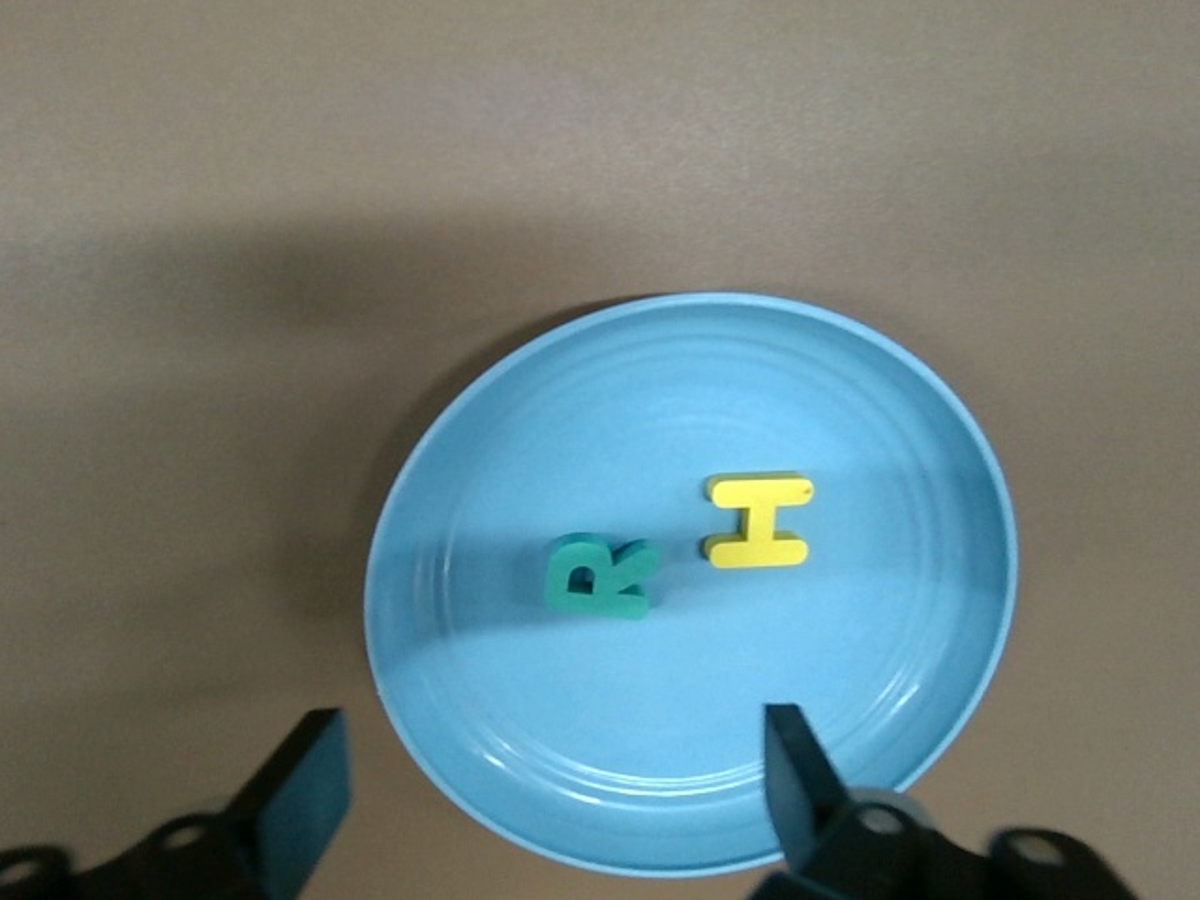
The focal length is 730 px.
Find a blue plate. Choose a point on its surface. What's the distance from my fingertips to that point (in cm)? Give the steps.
Where the fingertips would meet: at (556, 717), depth ≈ 16.4 cm
Blue plate: at (597, 739), depth ≈ 25.3 cm
Forward = object depth - fingertip depth = 25.3 - 16.4 = 8.9 cm
Right of the fingertips ≈ 0.8 cm
Down from the fingertips ≈ 4.0 cm
Distance = √(forward² + right² + down²) = √(8.9² + 0.8² + 4.0²) = 9.8 cm
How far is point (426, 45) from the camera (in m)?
0.19
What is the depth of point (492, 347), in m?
0.21
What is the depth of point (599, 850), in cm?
24.7
